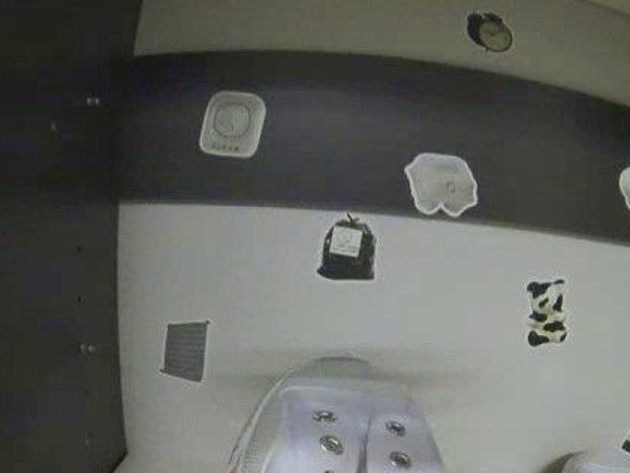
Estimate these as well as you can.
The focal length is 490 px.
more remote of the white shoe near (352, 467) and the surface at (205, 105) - the surface at (205, 105)
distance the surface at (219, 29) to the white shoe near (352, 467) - 274 mm
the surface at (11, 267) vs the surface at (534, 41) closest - the surface at (11, 267)
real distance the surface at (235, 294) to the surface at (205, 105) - 129 mm
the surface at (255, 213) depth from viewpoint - 274 mm
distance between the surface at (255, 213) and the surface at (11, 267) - 142 mm
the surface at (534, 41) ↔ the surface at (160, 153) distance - 255 mm
